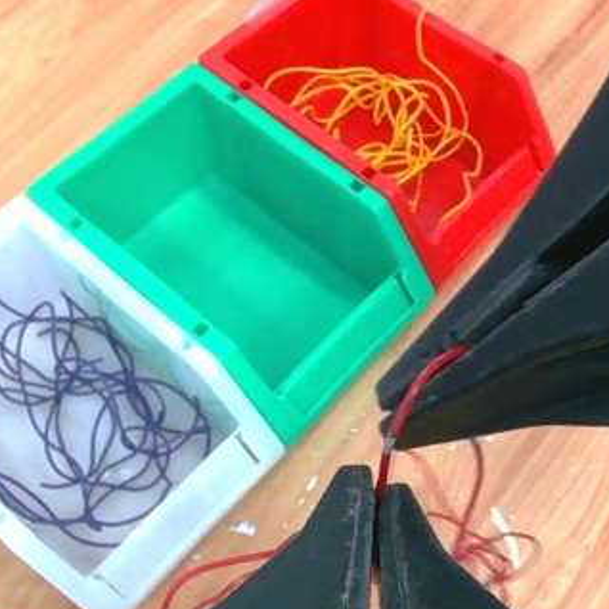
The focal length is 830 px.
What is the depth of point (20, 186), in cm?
51.3
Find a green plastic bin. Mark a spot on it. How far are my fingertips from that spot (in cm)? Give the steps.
Where the fingertips would meet: at (376, 494), depth: about 14.9 cm
Green plastic bin: at (255, 240), depth: about 50.1 cm
Ahead = object depth - fingertip depth = 50.1 - 14.9 = 35.2 cm
Right of the fingertips: about -7.5 cm
Down from the fingertips: about -11.0 cm
Straight-line distance = sqrt(ahead^2 + right^2 + down^2) = sqrt(35.2^2 + (-7.5)^2 + (-11.0)^2) = 37.6 cm
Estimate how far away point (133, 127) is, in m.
0.438
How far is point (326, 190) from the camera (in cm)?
43.9
